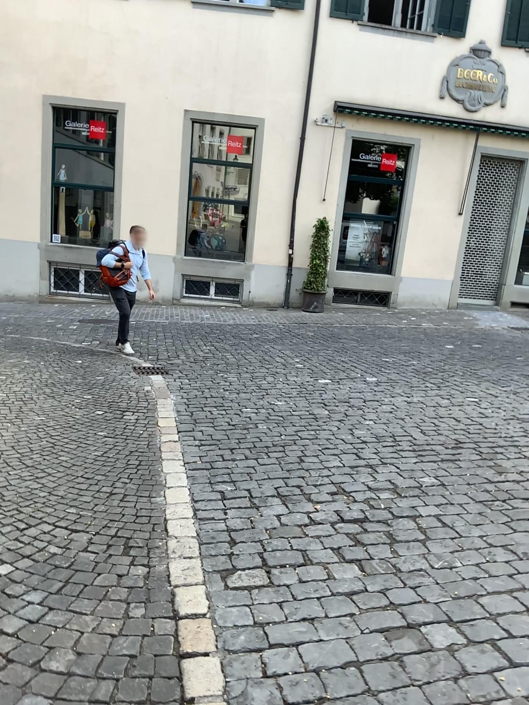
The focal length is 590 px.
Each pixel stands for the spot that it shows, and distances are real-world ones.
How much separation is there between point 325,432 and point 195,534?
191 cm

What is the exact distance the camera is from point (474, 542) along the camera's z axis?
114 inches

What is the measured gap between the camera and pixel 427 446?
435 centimetres

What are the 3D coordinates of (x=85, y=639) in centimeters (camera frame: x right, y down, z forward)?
(-63, 101, 205)

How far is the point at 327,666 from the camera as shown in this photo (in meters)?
1.97

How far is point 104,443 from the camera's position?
4168 mm

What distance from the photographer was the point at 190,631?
2.13m

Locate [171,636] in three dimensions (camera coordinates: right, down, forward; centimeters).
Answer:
(-34, 102, 210)

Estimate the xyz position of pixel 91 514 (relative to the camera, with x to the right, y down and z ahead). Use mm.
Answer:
(-901, 849, 3025)

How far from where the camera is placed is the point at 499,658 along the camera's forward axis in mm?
2031

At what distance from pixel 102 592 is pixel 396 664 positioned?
3.80ft

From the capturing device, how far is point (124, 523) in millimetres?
2967

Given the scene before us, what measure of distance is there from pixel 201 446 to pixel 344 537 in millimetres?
1573

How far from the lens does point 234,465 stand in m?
3.86

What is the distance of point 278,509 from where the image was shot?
3.22 m

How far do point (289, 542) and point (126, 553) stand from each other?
77 cm

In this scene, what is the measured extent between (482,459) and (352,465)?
3.07 ft
